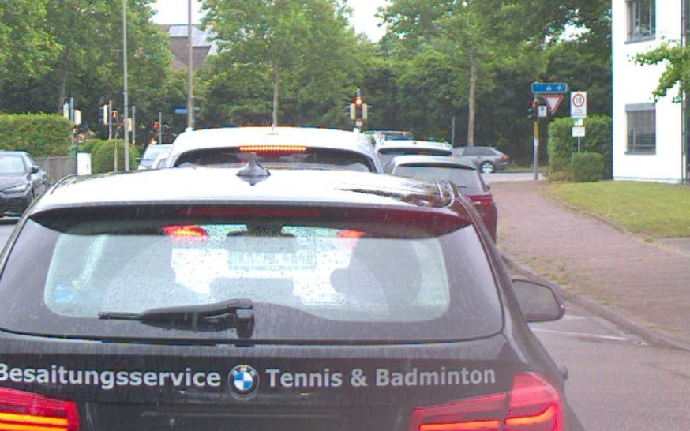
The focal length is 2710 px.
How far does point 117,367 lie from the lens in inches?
246

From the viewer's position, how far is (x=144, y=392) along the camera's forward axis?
621cm

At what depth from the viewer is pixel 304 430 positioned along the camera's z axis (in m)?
6.22

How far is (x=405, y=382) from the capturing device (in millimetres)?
6220

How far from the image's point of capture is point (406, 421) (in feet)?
20.2

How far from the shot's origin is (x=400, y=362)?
6305 mm

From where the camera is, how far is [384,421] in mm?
6267

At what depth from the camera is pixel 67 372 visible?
6.22 meters

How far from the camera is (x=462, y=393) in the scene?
6392 mm
